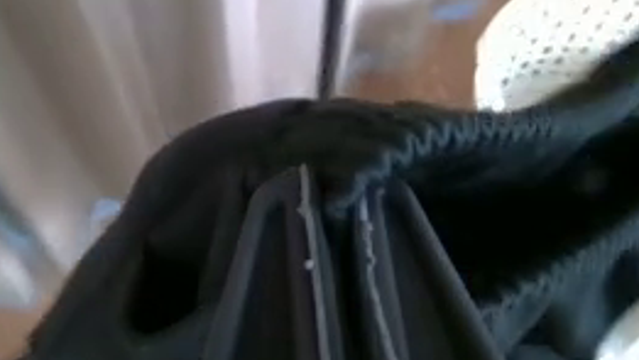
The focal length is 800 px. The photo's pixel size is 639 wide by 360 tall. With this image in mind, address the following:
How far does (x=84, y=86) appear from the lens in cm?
99.8

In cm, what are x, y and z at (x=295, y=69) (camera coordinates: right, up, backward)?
(-4.3, 18.4, -134.8)

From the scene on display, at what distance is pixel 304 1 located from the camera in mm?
1184

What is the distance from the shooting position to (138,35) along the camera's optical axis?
1.015m

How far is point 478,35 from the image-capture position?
5.098ft

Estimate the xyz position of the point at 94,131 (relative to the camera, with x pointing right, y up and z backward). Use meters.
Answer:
(-0.316, 0.068, -1.102)

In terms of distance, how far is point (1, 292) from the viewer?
4.062ft

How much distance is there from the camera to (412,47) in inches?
58.85

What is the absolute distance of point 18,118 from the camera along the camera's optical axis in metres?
0.967

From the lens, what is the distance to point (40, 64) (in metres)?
0.934

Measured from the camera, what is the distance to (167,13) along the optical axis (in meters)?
1.022

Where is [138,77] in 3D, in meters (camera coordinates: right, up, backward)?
(-0.245, 0.138, -1.066)
